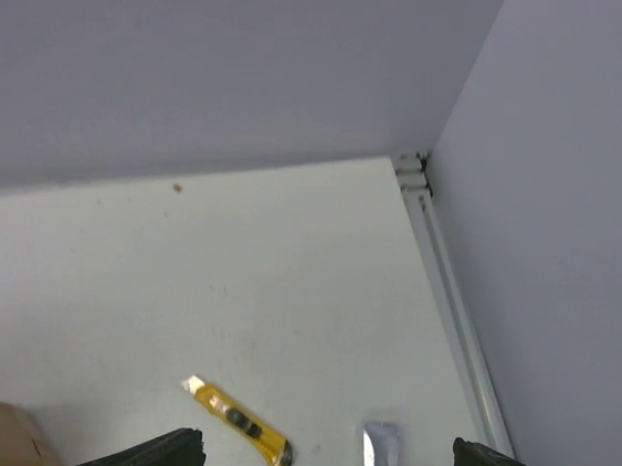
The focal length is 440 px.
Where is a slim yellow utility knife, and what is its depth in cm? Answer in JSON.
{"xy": [272, 444], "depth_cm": 44.7}
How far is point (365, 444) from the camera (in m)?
0.464
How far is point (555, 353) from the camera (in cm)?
45.5
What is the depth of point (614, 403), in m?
0.384
